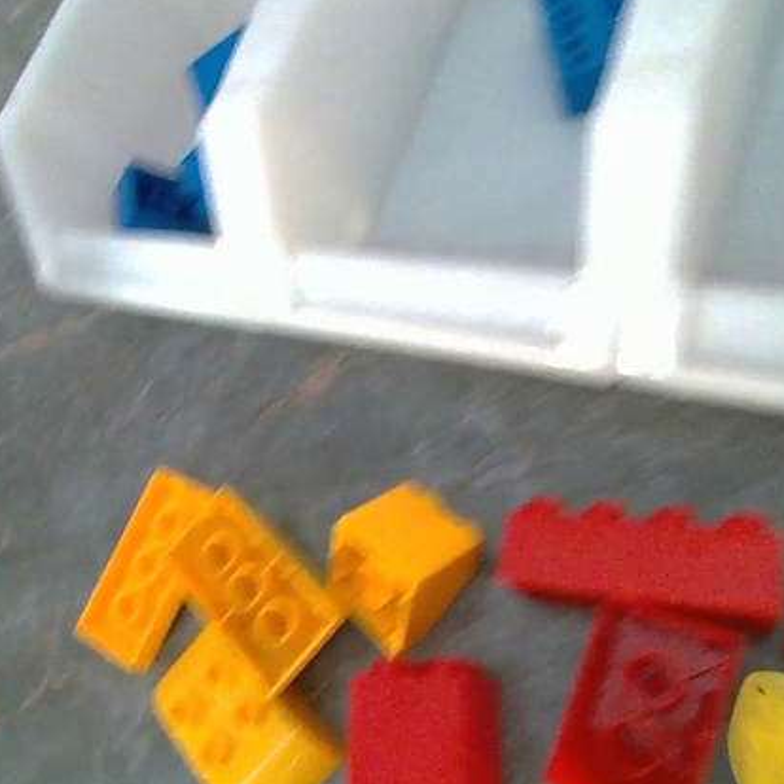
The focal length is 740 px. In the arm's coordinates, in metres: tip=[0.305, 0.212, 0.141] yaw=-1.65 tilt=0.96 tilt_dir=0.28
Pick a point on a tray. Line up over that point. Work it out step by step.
Tray: pixel (408, 286)
Spot straight below the gripper: (551, 733)
Error right in the image ≈ -0.024 m
Error up in the image ≈ 0.121 m
Image right, in the arm's axes = (cos(yaw), sin(yaw)) = (cos(-1.65), sin(-1.65)) = (-0.079, -0.997)
Image up, in the arm's axes = (-sin(yaw), cos(yaw)) = (0.997, -0.079)
Move = error right × image right + error up × image up = -0.024 × (-0.079, -0.997) + 0.121 × (0.997, -0.079) = (0.123, 0.014) m
Goal = tip + move = (0.305, 0.212) + (0.123, 0.014) = (0.428, 0.226) m
Distance to move = √(0.123² + 0.014²) = 0.124 m
Already lined up (within 0.02 m)? 0.124 ≥ 0.02, so no
